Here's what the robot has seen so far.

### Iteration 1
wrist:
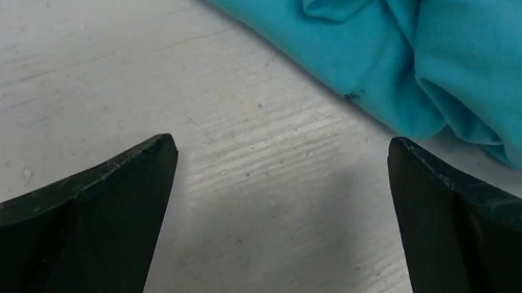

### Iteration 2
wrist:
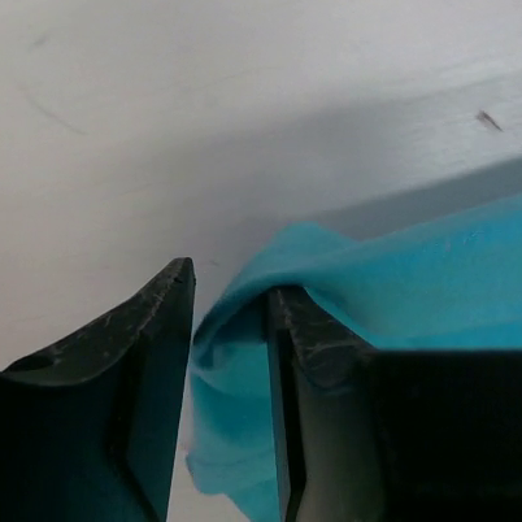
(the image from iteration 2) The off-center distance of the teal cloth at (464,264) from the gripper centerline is 3.0 in right.
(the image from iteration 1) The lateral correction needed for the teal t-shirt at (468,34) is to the right.
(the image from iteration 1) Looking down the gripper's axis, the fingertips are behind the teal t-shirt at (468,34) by 1.1 in.
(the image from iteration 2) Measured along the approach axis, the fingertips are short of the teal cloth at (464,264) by 0.5 in.
